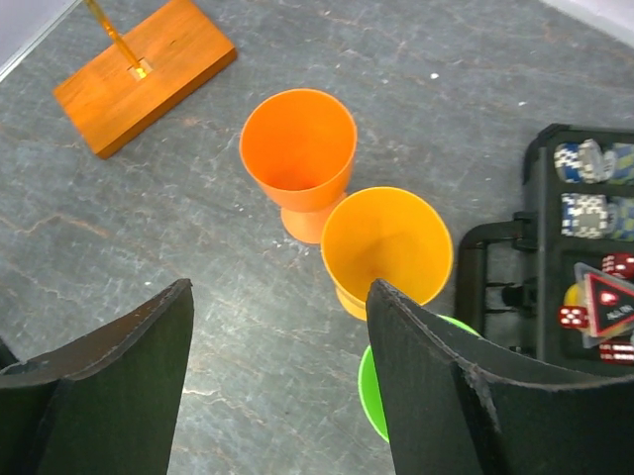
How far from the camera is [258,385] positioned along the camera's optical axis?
42.4 centimetres

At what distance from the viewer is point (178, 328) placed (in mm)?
123

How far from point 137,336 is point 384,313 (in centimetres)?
6.8

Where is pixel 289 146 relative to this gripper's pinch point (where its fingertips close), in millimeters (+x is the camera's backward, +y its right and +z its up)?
(-219, -11, 95)

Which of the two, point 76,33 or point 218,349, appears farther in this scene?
point 76,33

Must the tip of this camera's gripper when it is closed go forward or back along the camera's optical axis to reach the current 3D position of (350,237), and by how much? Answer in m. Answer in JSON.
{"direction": "forward", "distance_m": 0.186}

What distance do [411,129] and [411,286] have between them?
223 millimetres

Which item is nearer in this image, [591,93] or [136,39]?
[591,93]

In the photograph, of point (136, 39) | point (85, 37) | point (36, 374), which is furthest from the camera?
point (85, 37)

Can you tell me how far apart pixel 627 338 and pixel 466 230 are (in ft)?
0.520

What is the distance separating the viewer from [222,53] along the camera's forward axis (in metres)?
0.506

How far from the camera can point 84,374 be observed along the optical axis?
0.067 meters

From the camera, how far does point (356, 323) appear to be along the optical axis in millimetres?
433

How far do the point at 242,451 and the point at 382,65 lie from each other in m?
0.446

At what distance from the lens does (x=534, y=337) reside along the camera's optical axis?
372 millimetres

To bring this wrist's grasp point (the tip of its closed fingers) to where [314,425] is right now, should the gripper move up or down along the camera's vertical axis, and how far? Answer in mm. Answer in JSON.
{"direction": "down", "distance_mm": 163}

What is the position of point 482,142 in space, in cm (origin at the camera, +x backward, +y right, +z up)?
(-47.2, 17.6, 10.1)

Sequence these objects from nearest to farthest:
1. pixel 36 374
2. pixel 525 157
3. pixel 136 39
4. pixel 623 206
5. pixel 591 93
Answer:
1. pixel 36 374
2. pixel 623 206
3. pixel 525 157
4. pixel 591 93
5. pixel 136 39

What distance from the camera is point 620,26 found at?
0.496 m

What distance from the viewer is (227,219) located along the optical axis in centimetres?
47.3

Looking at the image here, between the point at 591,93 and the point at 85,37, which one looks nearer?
the point at 591,93

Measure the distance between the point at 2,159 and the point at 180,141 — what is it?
242 millimetres

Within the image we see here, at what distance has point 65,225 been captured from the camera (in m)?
0.487

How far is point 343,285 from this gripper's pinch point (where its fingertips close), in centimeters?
15.2

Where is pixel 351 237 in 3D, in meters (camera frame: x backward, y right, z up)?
(-0.337, 0.026, 0.000)

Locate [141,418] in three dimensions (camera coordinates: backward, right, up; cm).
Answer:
(-9.1, -3.9, -4.0)

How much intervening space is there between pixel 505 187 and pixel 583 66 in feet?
0.547
